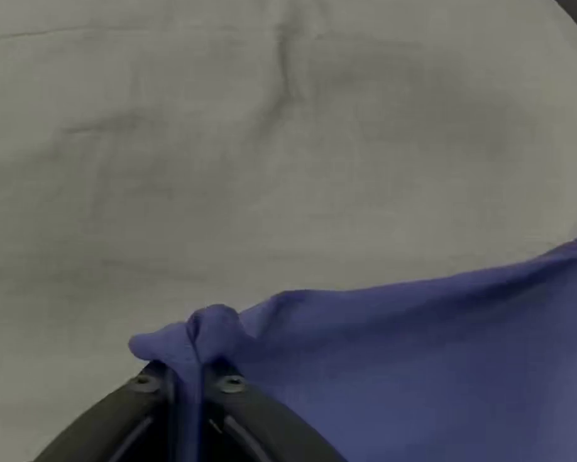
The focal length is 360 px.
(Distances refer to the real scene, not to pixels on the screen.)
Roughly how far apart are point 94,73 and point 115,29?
0.049 meters

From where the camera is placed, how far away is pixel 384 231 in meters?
0.202

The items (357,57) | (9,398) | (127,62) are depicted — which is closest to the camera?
(9,398)

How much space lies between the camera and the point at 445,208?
0.740 ft

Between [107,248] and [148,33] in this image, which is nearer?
[107,248]

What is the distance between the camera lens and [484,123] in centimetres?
28.6

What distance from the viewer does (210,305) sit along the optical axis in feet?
0.508

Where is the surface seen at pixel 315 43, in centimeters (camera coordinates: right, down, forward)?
(2.8, -14.2, 25.5)

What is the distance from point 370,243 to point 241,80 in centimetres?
12.7

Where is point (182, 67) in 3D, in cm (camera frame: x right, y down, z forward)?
(-6.4, -10.5, 20.6)

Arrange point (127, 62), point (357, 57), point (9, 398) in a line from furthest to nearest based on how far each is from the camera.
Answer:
point (357, 57) → point (127, 62) → point (9, 398)

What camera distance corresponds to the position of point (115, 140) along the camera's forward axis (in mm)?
170

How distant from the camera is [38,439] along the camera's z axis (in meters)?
0.107

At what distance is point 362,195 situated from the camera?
0.207m

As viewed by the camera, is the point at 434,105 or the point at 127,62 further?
the point at 434,105

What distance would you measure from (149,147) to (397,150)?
0.518 feet

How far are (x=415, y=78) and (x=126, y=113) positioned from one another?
23.2cm

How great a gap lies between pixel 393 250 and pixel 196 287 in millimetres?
109

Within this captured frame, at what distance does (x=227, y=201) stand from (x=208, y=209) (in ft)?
0.036

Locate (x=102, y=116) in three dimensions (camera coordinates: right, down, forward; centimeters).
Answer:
(-10.2, -6.5, 17.4)

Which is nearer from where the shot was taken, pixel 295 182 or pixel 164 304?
pixel 164 304

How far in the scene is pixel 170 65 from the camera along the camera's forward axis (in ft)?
0.667

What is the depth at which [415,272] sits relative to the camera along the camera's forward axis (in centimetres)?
19.8
